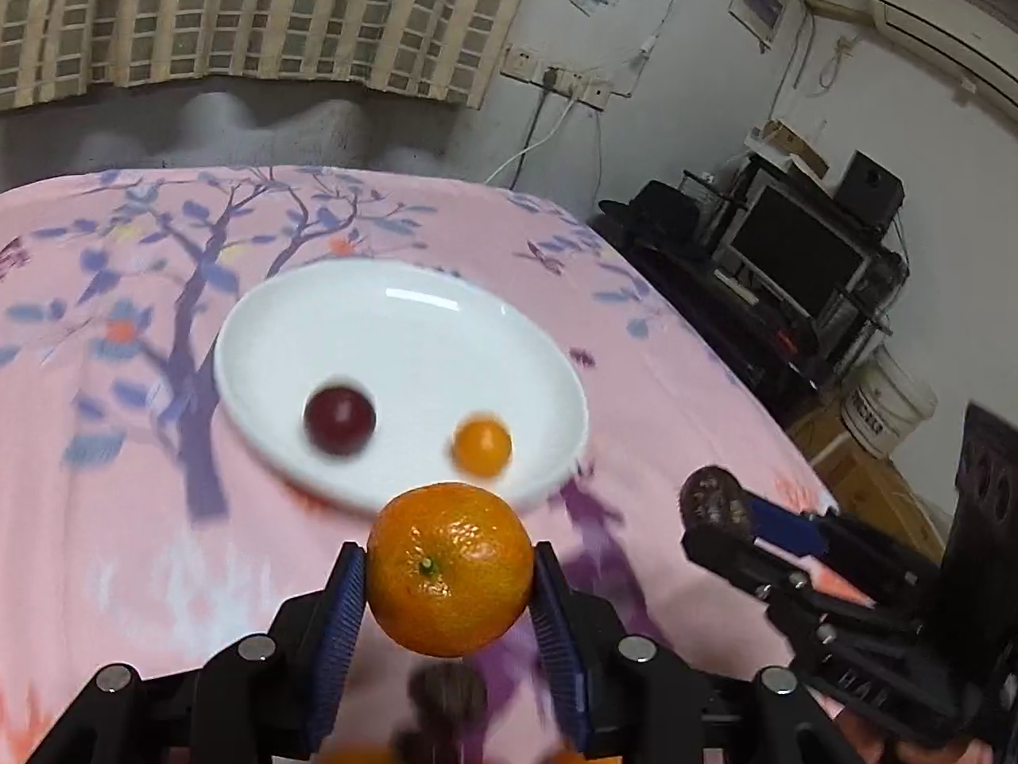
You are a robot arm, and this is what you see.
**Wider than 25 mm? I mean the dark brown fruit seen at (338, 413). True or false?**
True.

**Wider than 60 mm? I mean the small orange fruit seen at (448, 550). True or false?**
False.

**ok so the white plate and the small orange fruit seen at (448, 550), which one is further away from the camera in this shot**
The white plate.

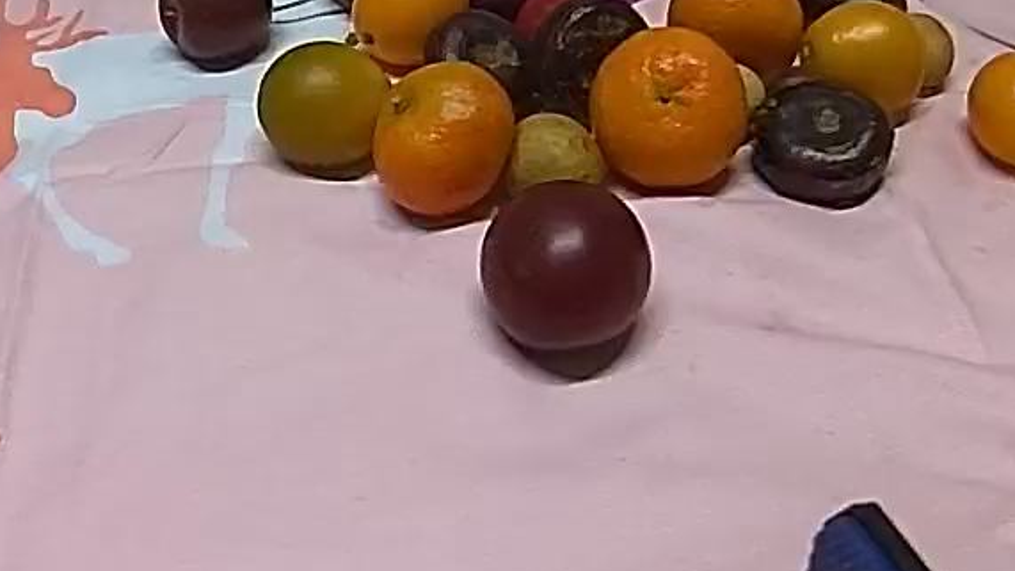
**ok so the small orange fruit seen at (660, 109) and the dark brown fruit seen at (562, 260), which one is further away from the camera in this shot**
The small orange fruit.

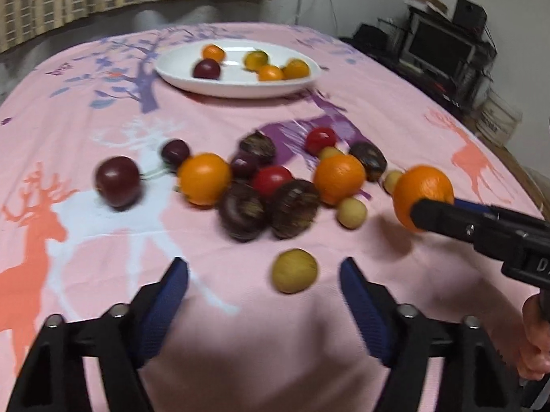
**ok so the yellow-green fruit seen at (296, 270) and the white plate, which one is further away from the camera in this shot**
The white plate.

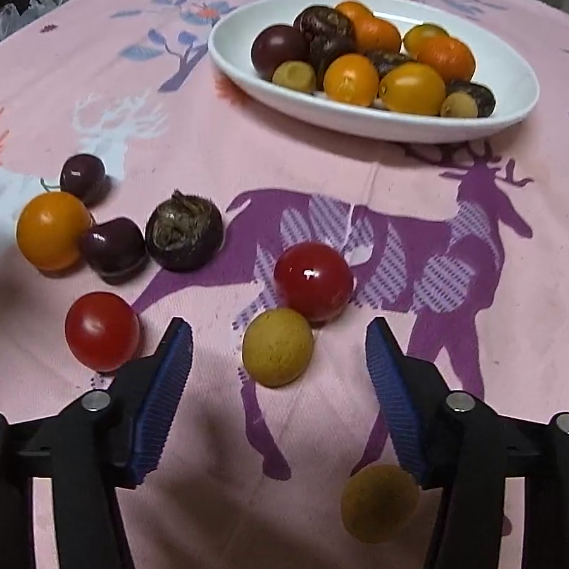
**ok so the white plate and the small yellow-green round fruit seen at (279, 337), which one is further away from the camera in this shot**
The white plate.

